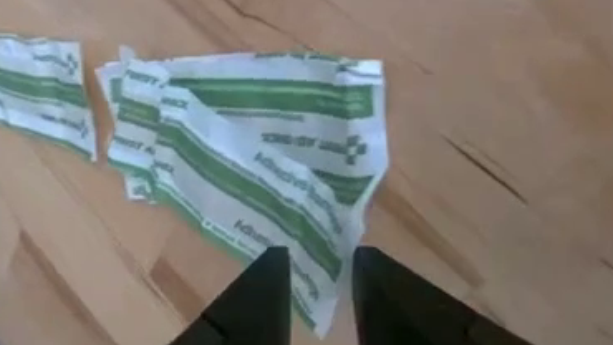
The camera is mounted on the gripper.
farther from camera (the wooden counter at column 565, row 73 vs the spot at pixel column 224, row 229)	spot at pixel column 224, row 229
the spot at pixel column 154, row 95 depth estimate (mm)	143
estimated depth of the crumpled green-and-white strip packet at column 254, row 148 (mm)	132
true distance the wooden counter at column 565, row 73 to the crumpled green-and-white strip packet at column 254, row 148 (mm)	70
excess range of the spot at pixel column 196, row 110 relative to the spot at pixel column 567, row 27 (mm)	48
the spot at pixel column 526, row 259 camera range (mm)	105
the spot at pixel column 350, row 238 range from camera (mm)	126
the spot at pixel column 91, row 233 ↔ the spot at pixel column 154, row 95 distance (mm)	67
